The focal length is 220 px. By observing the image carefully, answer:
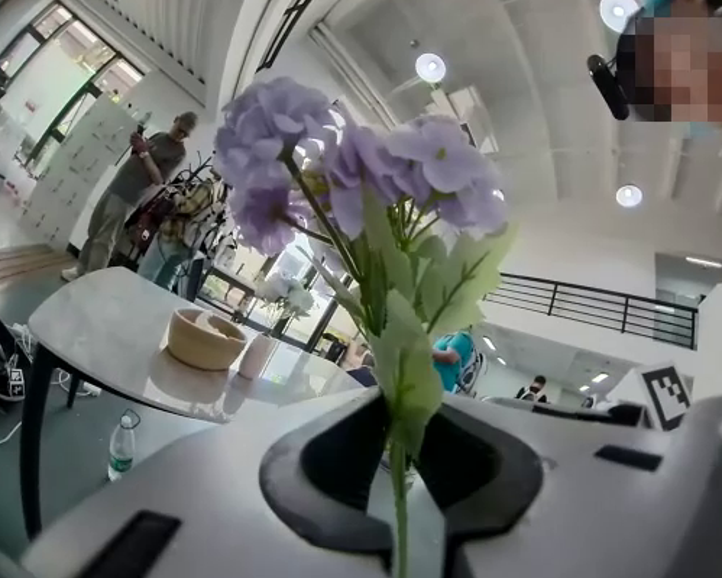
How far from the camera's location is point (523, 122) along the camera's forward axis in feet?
10.535

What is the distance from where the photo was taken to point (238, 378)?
54.3 cm

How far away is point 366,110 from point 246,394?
5.026 metres

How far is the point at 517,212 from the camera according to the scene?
4.930 metres

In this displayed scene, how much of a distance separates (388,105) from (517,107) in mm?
2762

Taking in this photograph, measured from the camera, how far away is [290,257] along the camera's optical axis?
393.6 centimetres

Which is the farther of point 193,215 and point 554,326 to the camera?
point 554,326

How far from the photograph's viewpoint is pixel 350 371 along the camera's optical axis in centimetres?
129.3

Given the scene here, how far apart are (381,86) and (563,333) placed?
6590mm

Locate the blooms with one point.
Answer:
(349, 162)

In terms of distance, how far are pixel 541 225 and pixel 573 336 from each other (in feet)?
9.848

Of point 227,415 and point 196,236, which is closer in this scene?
point 227,415

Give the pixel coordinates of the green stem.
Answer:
(398,497)

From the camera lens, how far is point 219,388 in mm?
446

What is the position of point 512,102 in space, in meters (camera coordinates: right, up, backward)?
(3.030, 3.910, -2.984)

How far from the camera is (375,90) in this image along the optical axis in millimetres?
3277

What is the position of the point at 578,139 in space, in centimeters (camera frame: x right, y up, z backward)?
(452.1, 320.3, -271.0)

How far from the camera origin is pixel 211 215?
57.14 inches

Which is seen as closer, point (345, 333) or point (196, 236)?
point (196, 236)
